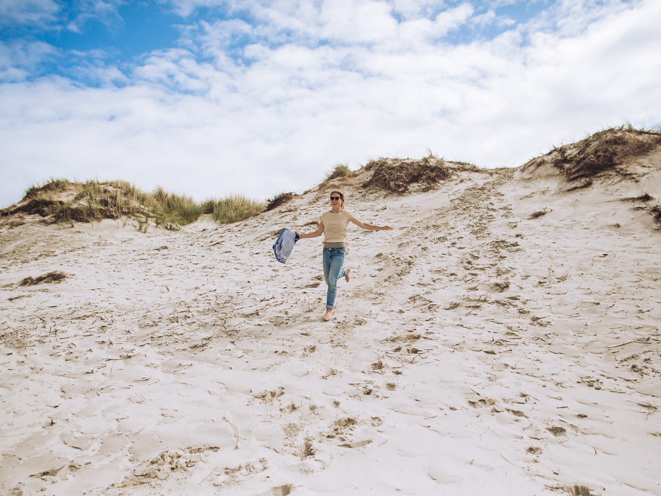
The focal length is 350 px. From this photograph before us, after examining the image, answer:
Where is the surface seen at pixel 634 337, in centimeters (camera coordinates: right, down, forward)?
(328, 96, 377)

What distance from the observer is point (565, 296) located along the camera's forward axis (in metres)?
4.78

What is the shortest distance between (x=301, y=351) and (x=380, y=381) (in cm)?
107

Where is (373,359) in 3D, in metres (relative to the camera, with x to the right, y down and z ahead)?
(0.46, 1.20, 3.76)

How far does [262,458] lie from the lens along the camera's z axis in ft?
7.85

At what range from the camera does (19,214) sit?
11.8 meters

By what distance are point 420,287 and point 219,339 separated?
3231 mm

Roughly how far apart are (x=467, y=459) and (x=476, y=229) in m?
6.16

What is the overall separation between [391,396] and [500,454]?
3.12ft

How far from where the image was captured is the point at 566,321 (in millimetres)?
4239

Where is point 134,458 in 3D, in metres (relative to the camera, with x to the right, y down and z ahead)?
(-1.38, 1.48, 2.45)

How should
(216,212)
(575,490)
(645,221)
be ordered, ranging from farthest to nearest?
1. (216,212)
2. (645,221)
3. (575,490)

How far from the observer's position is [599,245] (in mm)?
5974

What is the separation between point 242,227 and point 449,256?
6589 mm

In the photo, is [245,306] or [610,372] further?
[245,306]

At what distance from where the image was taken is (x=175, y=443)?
2578mm

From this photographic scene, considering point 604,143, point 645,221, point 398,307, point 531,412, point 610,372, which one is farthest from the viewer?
point 604,143

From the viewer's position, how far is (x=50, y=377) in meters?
3.57

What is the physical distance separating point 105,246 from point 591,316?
11.3 meters

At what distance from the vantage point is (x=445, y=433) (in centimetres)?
259

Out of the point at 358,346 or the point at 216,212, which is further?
the point at 216,212

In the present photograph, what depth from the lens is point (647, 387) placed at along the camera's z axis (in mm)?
3080

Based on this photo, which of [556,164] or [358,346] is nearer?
[358,346]
